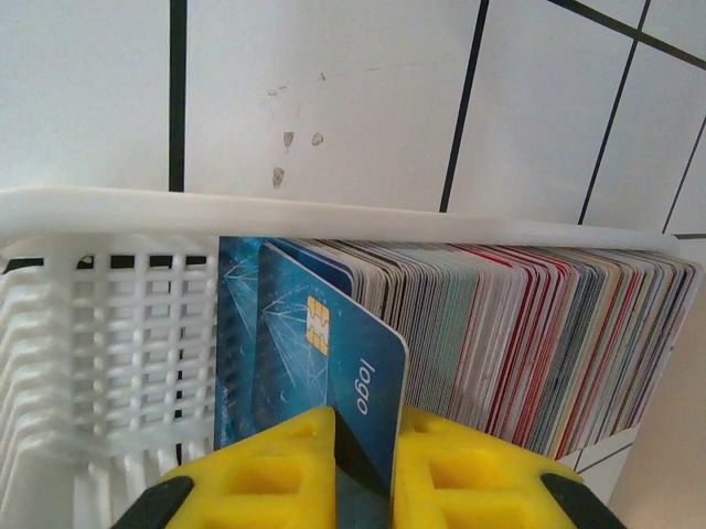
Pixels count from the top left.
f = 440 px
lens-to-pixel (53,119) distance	99 mm
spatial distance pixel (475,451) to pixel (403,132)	111 mm
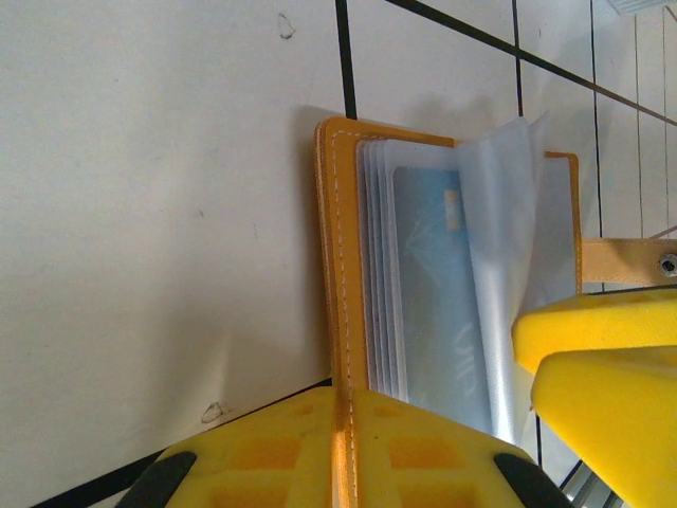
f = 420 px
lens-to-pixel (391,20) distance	116 mm
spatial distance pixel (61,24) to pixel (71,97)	11 mm
